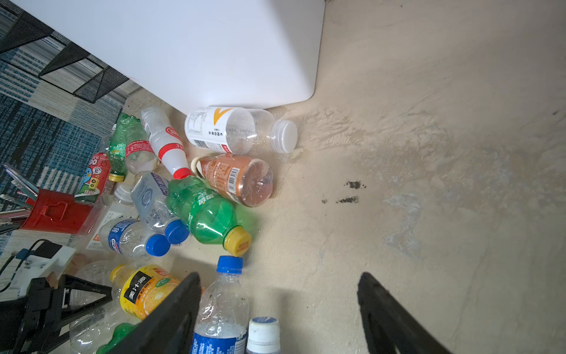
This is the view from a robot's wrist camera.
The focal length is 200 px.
Query: Does the white-capped bottle at 236,130 lie closer than 10 centimetres to the tips of the claw?
Result: no
Query: left/right distance from the fingertips to the green bottle at 203,209
[cm] Just the number. Use signs: + is right.
Result: -9.8
Query: How far forward must the end effector still travel before its fingertips draw even with the green bottle at 203,209, in cm? Just the number.
Result: 14.4
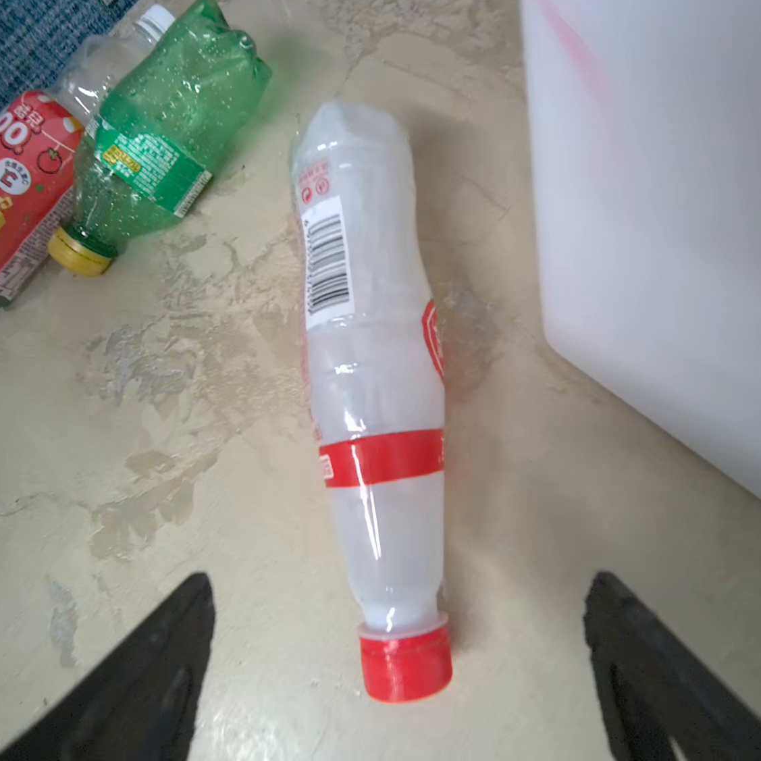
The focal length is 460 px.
Query: Does the white-labelled bottle at 369,309 lie closer than 20 centimetres to the tips of the claw?
Result: yes
Query: left/right distance from the fingertips to the green bottle at 171,117
[cm] Just the number. Count right as positive.
Result: -12.6
Query: How far forward must the end effector still travel before its fingertips draw even with the green bottle at 171,117, in cm? Just the number.
Result: 21.0
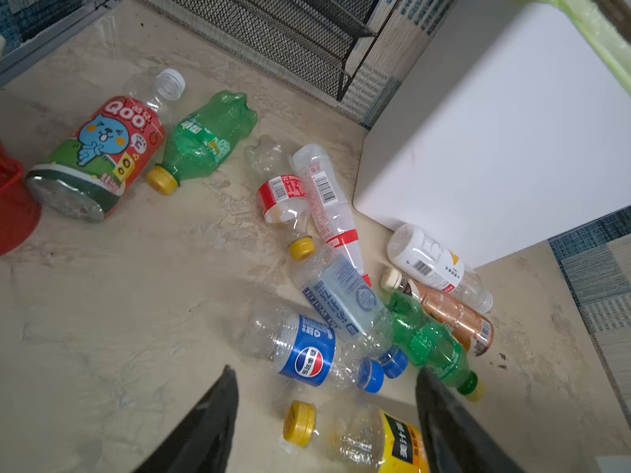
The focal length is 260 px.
Query: Does the yellow cap at 300,416 lie closer than 7.3 centimetres to the tips of the claw?
Result: no
